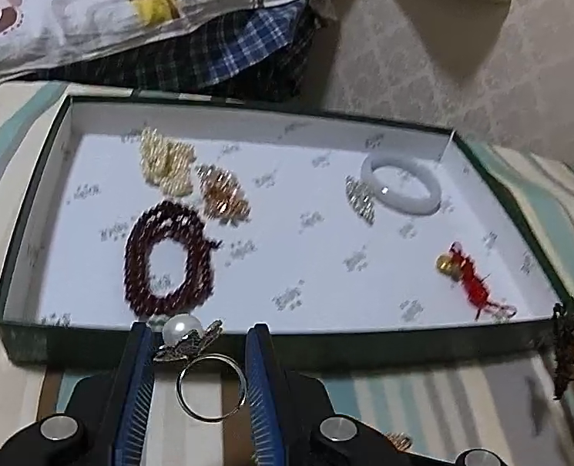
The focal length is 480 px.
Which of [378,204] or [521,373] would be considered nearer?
[521,373]

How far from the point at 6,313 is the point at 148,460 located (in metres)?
0.090

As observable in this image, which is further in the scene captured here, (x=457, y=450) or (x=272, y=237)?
(x=272, y=237)

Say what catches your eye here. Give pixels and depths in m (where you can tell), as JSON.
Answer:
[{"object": "white bangle", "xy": [404, 186]}, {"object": "dark red bead bracelet", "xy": [169, 265]}, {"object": "shallow green box", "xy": [17, 265], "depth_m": 0.201}, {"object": "red charm", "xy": [475, 284], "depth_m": 0.296}, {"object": "pearl ring", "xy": [194, 357]}]

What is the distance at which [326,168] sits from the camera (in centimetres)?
37.1

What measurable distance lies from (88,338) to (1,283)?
0.157ft

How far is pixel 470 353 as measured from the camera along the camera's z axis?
0.254 metres

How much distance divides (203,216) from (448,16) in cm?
78.6

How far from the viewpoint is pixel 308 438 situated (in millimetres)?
78

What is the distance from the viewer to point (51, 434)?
0.218 ft

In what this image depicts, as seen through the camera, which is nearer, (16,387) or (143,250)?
(16,387)

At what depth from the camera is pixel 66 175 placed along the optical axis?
11.63 inches

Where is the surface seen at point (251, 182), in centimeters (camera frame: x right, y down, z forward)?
(-2.5, -3.6, 33.5)

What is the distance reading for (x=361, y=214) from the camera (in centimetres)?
33.6

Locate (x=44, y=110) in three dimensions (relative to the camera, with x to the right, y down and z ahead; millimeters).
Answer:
(-207, -107, 363)

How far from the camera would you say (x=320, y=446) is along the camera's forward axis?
0.075m

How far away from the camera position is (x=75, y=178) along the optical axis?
29.5 centimetres

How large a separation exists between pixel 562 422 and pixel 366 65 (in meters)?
0.903
